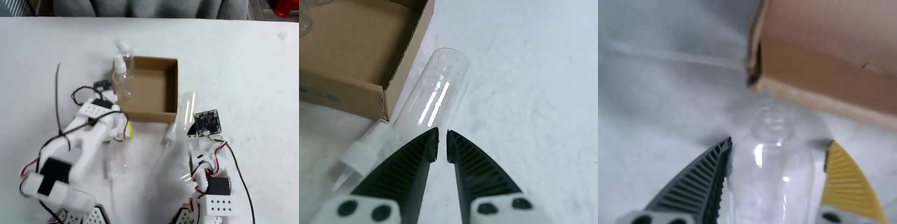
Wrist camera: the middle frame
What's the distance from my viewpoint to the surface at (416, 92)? 19.4 cm
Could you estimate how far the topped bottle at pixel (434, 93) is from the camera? 19.8 cm
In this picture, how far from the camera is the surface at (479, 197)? 8.2 cm
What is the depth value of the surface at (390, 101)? 16.2 cm
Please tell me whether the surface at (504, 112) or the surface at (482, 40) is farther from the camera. The surface at (482, 40)
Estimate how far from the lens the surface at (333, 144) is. 16.4 cm
